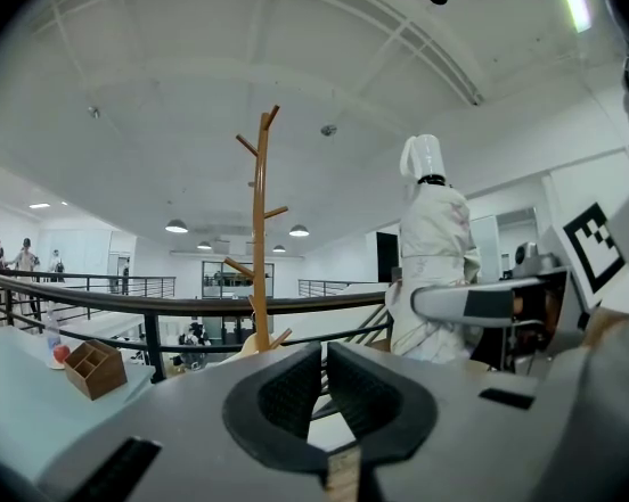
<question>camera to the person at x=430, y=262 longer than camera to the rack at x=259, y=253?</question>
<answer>no</answer>
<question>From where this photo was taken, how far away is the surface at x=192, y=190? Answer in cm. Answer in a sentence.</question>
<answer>The distance from the camera to the surface at x=192, y=190 is 424.4 cm.</answer>
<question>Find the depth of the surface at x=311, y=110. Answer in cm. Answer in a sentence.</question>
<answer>Looking through the camera, the surface at x=311, y=110 is about 238.3 cm away.</answer>
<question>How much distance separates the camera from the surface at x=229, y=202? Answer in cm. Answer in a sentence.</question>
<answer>The distance between the lens and the surface at x=229, y=202 is 519.1 cm.</answer>
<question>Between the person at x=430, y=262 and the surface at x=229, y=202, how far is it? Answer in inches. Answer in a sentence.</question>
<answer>The distance from the surface at x=229, y=202 to the person at x=430, y=262 is 236.7 in.</answer>
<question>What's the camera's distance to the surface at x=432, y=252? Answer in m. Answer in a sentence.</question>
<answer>The surface at x=432, y=252 has a depth from the camera of 0.141 m.</answer>
